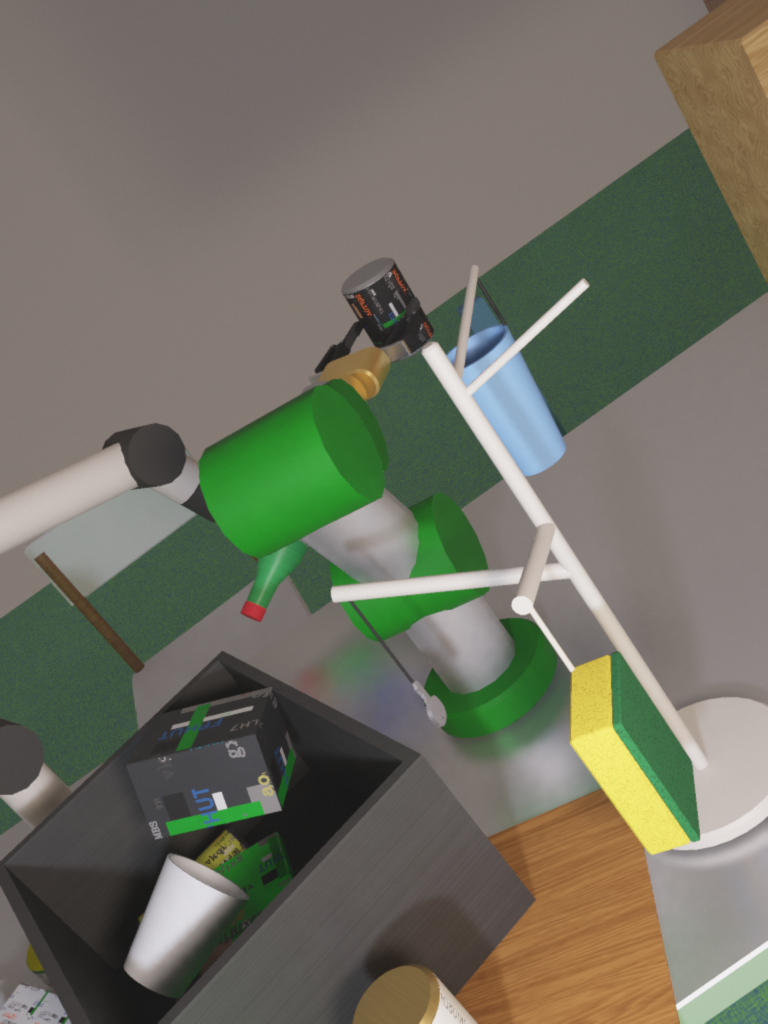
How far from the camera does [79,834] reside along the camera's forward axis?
1.097 meters

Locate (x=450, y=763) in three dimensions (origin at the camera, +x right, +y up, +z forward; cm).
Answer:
(6.4, -24.4, 109.0)

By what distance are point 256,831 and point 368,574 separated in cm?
34.7

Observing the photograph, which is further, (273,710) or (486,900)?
(273,710)

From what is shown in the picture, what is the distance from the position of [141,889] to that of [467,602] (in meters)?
0.444

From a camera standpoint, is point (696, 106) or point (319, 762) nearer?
point (319, 762)

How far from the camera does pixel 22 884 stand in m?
1.061

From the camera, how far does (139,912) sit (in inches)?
44.63

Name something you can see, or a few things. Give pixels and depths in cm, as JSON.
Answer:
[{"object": "cup", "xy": [182, 925], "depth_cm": 90.4}, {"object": "box", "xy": [213, 764], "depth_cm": 95.6}]

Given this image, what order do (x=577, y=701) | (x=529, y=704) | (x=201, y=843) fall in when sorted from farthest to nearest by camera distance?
(x=201, y=843)
(x=529, y=704)
(x=577, y=701)

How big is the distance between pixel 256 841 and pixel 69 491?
0.455m

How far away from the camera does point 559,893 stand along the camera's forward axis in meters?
0.874

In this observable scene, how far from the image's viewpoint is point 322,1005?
2.609 ft

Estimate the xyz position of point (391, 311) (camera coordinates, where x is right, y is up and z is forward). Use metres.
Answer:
(0.009, 0.240, 1.345)

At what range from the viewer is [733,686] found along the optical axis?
0.950 meters

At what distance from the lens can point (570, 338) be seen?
4051 mm

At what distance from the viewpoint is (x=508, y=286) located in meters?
4.974

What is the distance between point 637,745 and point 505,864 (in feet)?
0.833
